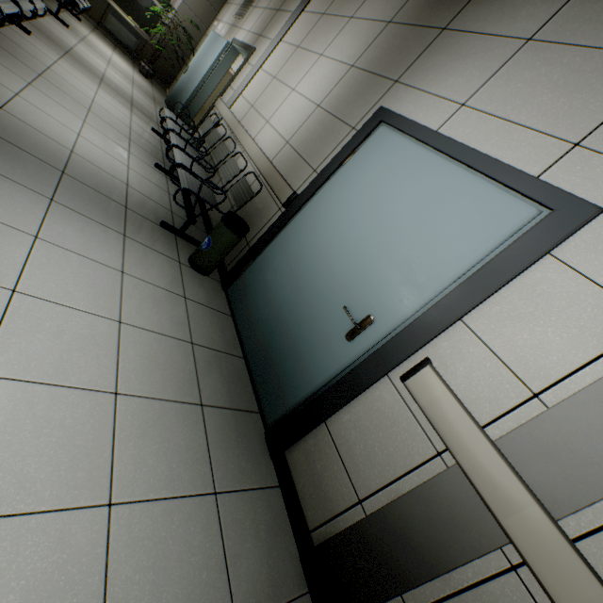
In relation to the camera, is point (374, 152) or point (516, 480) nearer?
point (516, 480)

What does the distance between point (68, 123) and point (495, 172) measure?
3.93 meters

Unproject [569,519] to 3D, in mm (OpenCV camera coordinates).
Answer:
(966, 786, 1087)

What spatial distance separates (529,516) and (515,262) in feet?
3.51

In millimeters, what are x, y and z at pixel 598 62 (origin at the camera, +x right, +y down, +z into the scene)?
(1566, -1258, 1588)

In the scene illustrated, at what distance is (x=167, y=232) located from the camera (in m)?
3.07

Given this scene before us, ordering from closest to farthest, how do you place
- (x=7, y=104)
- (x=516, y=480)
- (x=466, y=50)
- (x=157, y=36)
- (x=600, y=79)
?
(x=516, y=480)
(x=600, y=79)
(x=466, y=50)
(x=7, y=104)
(x=157, y=36)

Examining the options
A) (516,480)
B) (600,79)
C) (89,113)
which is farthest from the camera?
(89,113)

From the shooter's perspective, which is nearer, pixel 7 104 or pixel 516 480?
pixel 516 480

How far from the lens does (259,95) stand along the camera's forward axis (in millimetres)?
4426

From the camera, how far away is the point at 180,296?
2.47 metres

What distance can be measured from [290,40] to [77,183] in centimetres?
385

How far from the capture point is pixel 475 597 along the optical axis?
1.17m

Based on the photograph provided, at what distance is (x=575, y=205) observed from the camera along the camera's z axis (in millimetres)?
1398

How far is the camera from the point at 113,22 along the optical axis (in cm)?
795

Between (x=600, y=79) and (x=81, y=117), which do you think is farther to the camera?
(x=81, y=117)

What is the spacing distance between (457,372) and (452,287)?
18.0 inches

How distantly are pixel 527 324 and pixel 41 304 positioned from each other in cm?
236

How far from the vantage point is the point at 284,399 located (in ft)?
6.85

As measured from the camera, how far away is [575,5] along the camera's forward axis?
1.79 metres

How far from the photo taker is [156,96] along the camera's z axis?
7.67 metres

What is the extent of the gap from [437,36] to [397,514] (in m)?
3.39

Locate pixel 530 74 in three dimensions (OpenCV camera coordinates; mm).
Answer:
(1376, -1359, 1809)
